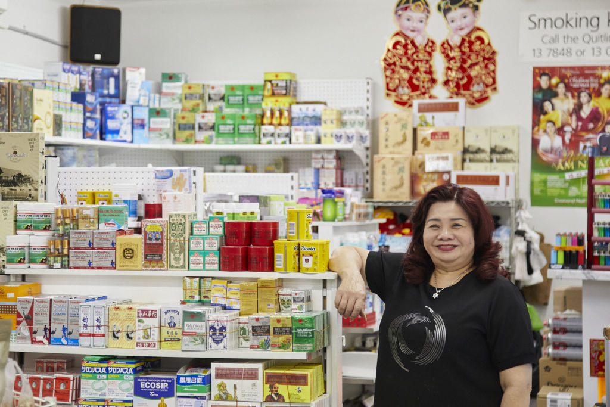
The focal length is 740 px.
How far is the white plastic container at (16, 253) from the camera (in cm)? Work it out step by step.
Opposite edges: (17, 235), (17, 268)
Actual span ≈ 16.4 cm
Apparent span = 268 − 235 = 33 px
Distance = focal length × actual span ÷ apparent span = 740 × 16.4 ÷ 33 = 367.8 cm
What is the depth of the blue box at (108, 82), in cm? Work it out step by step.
Opposite edges: (106, 67), (106, 97)
Actual span ≈ 27.9 cm
Apparent span = 97 − 67 = 30 px
Distance = focal length × actual span ÷ apparent span = 740 × 27.9 ÷ 30 = 688.2 cm
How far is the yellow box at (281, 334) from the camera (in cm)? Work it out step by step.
Opposite edges: (280, 313), (280, 351)
Actual span ≈ 17.0 cm
Apparent span = 351 − 313 = 38 px
Distance = focal length × actual span ÷ apparent span = 740 × 17.0 ÷ 38 = 331.1 cm
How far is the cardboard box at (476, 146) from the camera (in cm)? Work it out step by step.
Opposite edges: (476, 126), (476, 162)
Actual span ≈ 33.1 cm
Apparent span = 162 − 126 = 36 px
Distance = focal length × actual span ÷ apparent span = 740 × 33.1 ÷ 36 = 680.4 cm
